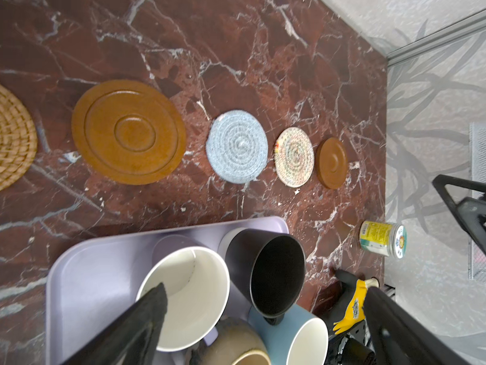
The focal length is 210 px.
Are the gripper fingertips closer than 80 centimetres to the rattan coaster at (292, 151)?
yes
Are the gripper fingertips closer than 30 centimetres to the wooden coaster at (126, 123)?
yes
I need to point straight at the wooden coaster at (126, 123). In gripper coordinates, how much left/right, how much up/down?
left: 15.2 centimetres / up: 3.9 centimetres
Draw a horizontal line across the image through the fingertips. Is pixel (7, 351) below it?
yes
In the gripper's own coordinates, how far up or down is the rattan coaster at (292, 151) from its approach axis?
down: 3.9 centimetres
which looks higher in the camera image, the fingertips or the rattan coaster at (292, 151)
the rattan coaster at (292, 151)
